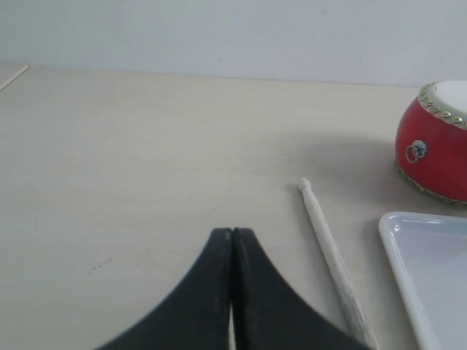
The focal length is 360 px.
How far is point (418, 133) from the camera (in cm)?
41.0
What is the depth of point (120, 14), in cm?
63.8
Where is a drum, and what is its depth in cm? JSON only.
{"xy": [438, 143], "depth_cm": 39.0}
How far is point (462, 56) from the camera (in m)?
0.676
